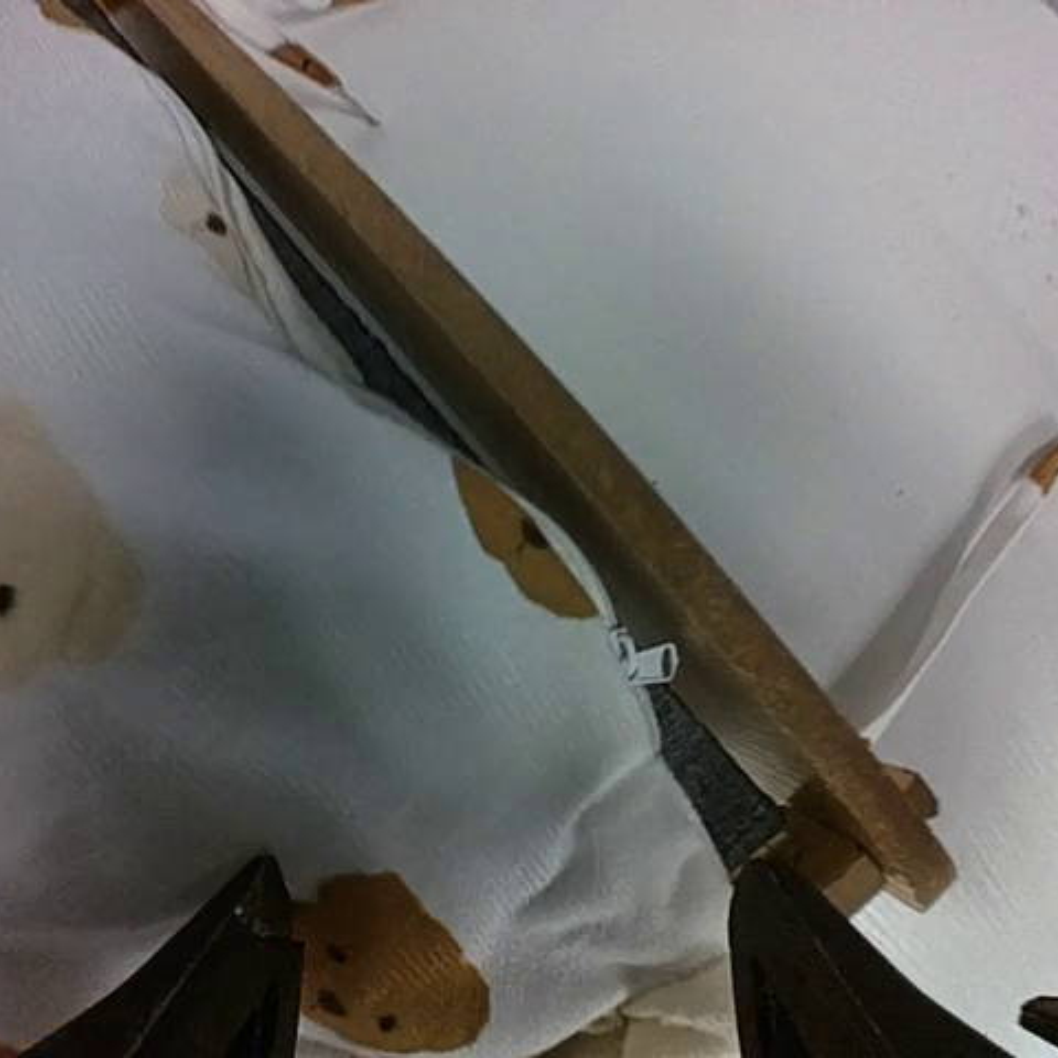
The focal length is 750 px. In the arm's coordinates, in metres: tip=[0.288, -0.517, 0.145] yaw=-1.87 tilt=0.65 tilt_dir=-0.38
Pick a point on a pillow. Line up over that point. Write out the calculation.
Pillow: at (186, 616)
Going straight down, the gripper lands at: (521, 892)
Gap right in the picture ≈ -0.047 m
Gap up in the picture ≈ 0.039 m
Picture right, in the arm's axes = (cos(yaw), sin(yaw)) = (cos(-1.87), sin(-1.87)) = (-0.295, -0.956)
Picture up, in the arm's axes = (-sin(yaw), cos(yaw)) = (0.956, -0.295)
Move = gap right × picture right + gap up × picture up = -0.047 × (-0.295, -0.956) + 0.039 × (0.956, -0.295) = (0.051, 0.033) m
Target = tip + move = (0.288, -0.517) + (0.051, 0.033) = (0.339, -0.484) m
Distance to move = √(0.051² + 0.033²) = 0.061 m
Lined up to begin with (within 0.02 m)? 0.061 ≥ 0.02, so no
